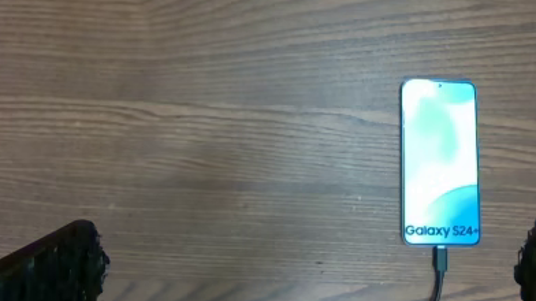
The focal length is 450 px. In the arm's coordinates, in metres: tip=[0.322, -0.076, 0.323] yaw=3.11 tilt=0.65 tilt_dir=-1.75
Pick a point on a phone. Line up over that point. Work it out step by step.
Phone: pixel (438, 101)
Where the gripper would land: (278, 189)
Gap right in the image ≈ 0.155 m
Gap up in the image ≈ 0.085 m
Image right, in the arm's axes = (cos(yaw), sin(yaw)) = (cos(3.11), sin(3.11)) = (-1.000, 0.032)
Image up, in the arm's axes = (-sin(yaw), cos(yaw)) = (-0.032, -1.000)
Move = gap right × image right + gap up × image up = 0.155 × (-1.000, 0.032) + 0.085 × (-0.032, -1.000) = (-0.158, -0.080) m
Target = tip + move = (0.322, -0.076) + (-0.158, -0.080) = (0.164, -0.156) m
Length of the move = √((-0.158)² + (-0.080)²) = 0.177 m
Already lined up (within 0.02 m)? 0.177 ≥ 0.02, so no
